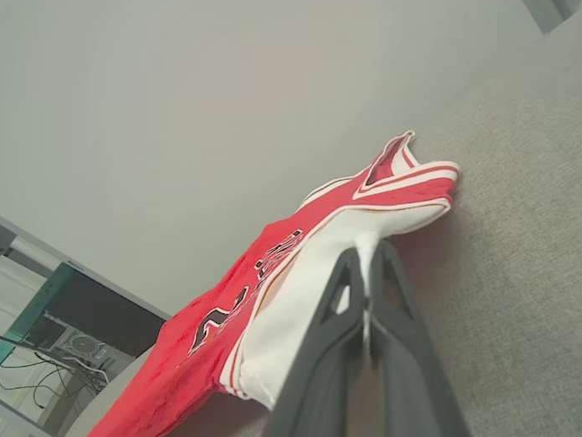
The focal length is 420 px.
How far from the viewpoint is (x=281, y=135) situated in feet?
2.405

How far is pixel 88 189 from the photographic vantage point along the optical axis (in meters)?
0.867

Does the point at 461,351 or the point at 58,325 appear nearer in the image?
the point at 461,351

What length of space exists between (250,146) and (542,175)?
1.966 feet

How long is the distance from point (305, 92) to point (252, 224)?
295mm

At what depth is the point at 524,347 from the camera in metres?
0.150

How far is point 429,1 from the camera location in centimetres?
57.2

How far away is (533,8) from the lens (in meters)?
0.548

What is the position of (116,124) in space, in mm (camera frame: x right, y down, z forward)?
(-298, -163, 777)

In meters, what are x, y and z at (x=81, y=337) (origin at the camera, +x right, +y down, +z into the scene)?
(-0.679, 0.392, 1.474)

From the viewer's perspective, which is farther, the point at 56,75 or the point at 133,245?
the point at 133,245

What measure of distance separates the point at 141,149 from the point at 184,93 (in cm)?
14.6

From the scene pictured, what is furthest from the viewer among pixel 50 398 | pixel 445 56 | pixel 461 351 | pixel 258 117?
pixel 50 398

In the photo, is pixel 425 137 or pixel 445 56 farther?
pixel 445 56

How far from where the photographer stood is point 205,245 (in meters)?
0.908

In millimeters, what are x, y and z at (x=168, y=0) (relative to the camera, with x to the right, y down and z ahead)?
(-177, -320, 644)

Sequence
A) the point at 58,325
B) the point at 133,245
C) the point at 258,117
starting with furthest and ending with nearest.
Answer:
the point at 58,325 → the point at 133,245 → the point at 258,117

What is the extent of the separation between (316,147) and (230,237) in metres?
0.278

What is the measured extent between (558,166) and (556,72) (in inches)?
4.20

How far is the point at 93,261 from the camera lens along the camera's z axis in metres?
0.967

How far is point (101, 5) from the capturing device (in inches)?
26.20

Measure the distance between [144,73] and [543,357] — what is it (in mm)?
719

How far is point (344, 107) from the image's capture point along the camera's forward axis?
0.684 m
